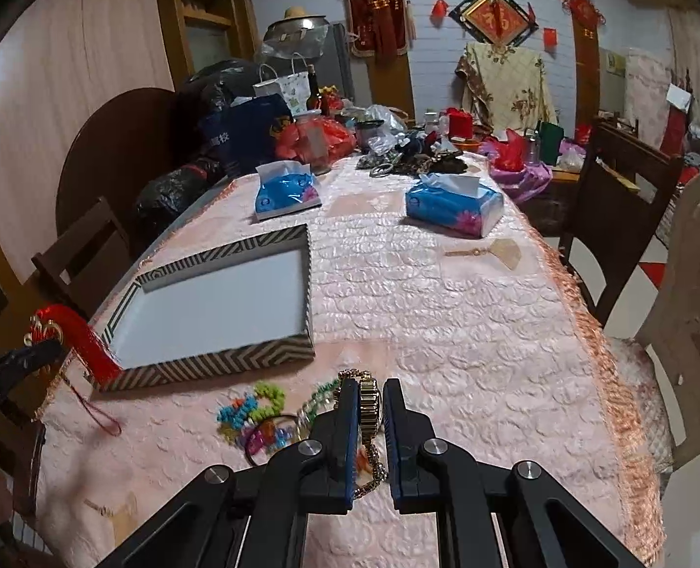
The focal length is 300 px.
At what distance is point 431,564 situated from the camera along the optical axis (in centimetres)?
12.7

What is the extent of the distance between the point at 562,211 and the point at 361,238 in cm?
181.6

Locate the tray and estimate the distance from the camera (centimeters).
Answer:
(213,301), 39.5 centimeters

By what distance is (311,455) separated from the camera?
0.236ft

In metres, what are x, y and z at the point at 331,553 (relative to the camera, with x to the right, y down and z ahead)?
(-0.015, 0.182, 0.144)

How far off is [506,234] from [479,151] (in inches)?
64.57

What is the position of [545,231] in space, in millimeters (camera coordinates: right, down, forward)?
(1282, -377, 1686)

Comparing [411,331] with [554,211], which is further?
[554,211]

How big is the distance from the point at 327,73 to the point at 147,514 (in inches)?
85.57

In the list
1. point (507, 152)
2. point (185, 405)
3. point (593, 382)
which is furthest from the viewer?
point (507, 152)

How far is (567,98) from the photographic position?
206.1cm

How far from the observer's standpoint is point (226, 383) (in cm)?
28.1

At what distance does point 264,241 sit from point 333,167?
1.427ft

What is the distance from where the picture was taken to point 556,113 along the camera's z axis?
218.8cm

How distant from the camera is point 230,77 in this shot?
1095 millimetres

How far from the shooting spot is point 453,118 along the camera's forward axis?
1624mm

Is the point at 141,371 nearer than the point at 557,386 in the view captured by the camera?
No

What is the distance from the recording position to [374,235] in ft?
1.49
